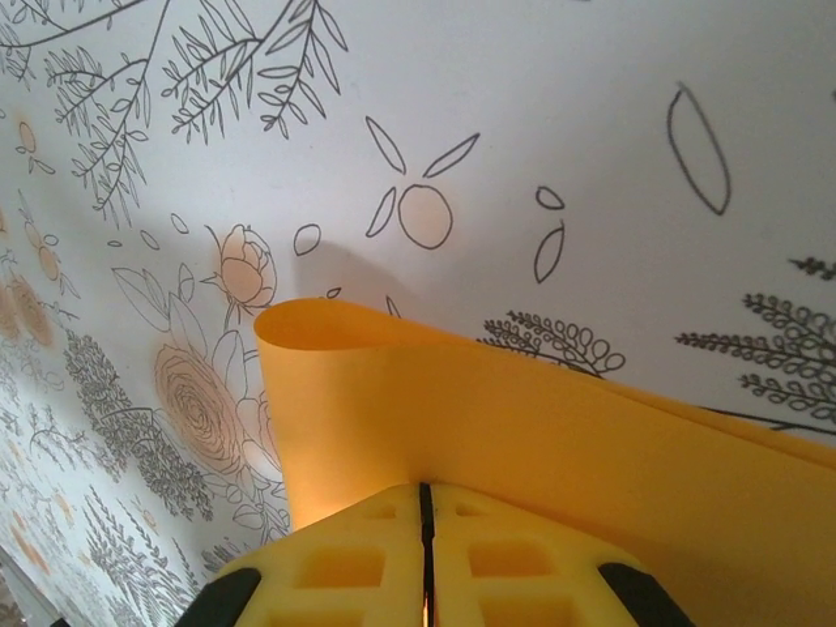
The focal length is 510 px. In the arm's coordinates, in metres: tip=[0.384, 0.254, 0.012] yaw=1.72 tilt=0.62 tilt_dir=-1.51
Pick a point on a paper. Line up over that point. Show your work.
Paper: pixel (549, 418)
Spot straight below the gripper: (431, 504)
Error right in the picture ~ 0.021 m
Error up in the picture ~ 0.027 m
Picture right, in the arm's axes = (cos(yaw), sin(yaw)) = (cos(1.72), sin(1.72)) = (-0.149, 0.989)
Picture up, in the arm's axes = (-sin(yaw), cos(yaw)) = (-0.989, -0.149)
Move = error right * picture right + error up * picture up = 0.021 * (-0.149, 0.989) + 0.027 * (-0.989, -0.149) = (-0.030, 0.017) m
Target = tip + move = (0.384, 0.254) + (-0.030, 0.017) = (0.354, 0.271) m
Distance to move = sqrt((-0.030)**2 + 0.017**2) = 0.034 m
Lined up already (within 0.02 m)? 0.034 >= 0.02, so no
